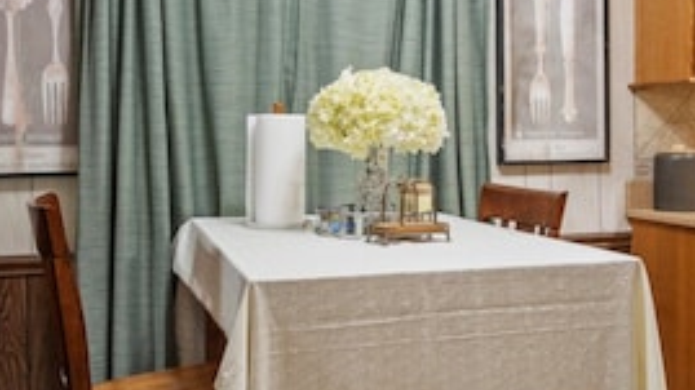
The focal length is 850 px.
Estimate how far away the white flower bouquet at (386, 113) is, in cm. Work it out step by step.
Endpoints: (305, 117), (444, 106)
True size ≈ 33.1 cm
Size in pixels = √((444 − 305)² + (117 − 106)²) = 139 px
Depth = focal length × true size ÷ size in pixels = 850 × 33.1 ÷ 139 = 202.4 cm
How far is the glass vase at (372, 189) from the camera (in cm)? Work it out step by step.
Endpoints: (377, 146), (370, 223)
True size ≈ 19.5 cm
Size in pixels = √((377 − 370)² + (223 − 146)²) = 77 px
Depth = focal length × true size ÷ size in pixels = 850 × 19.5 ÷ 77 = 215.3 cm
